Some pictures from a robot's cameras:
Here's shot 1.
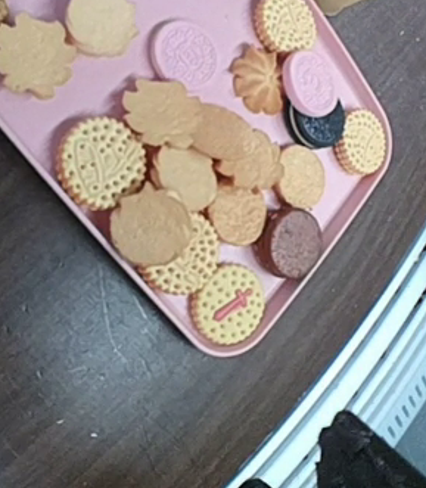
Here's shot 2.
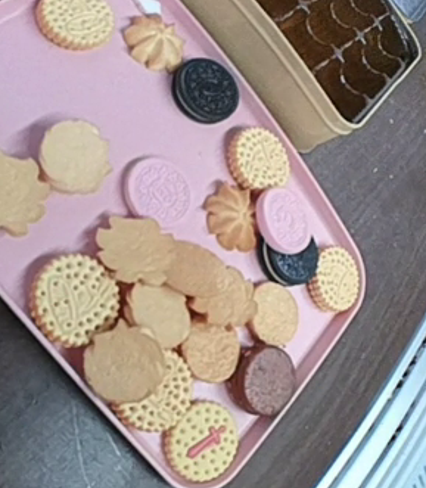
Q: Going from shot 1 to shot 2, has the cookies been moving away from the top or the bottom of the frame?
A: the top
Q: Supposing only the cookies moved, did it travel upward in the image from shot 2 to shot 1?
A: yes
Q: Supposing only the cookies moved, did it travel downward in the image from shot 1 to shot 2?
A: yes
